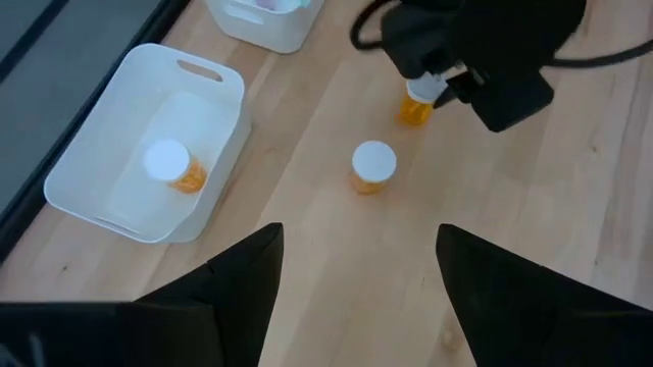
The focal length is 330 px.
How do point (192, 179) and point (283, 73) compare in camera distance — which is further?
point (283, 73)

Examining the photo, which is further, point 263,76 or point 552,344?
point 263,76

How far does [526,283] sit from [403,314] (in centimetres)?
32.6

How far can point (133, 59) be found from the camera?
0.358 meters

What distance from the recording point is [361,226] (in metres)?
0.394

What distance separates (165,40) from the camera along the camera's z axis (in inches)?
18.16

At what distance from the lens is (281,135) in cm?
42.5

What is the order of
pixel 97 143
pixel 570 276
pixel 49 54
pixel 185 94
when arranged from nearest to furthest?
pixel 97 143 → pixel 570 276 → pixel 185 94 → pixel 49 54

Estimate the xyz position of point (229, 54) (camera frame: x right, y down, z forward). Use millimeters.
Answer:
(-140, -184, 458)

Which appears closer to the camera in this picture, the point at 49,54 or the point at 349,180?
the point at 349,180

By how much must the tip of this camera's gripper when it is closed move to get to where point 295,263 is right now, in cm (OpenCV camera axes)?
(-4.9, 6.9, 27.1)

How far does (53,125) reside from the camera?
132.4cm

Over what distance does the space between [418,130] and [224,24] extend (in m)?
0.293

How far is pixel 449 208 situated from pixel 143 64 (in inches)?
15.56

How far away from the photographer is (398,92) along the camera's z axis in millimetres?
448

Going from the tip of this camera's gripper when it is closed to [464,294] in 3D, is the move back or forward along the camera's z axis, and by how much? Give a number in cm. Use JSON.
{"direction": "back", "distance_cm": 2.0}

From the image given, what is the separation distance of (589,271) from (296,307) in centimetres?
34.4

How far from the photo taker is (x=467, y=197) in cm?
40.7

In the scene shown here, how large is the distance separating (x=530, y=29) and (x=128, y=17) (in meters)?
1.799

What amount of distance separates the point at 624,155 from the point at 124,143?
24.89 inches

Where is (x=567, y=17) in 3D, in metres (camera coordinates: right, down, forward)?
(0.121, -0.086, 0.166)

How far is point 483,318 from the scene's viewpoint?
0.081m

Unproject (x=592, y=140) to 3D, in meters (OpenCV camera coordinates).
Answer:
(0.349, -0.062, 0.433)

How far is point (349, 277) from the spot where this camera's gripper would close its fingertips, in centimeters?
28.1

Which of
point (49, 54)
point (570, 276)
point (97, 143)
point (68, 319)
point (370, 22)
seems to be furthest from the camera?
point (49, 54)

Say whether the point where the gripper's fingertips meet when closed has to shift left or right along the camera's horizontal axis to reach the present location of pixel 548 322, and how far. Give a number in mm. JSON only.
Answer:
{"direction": "right", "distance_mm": 30}

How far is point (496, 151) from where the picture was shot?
426mm
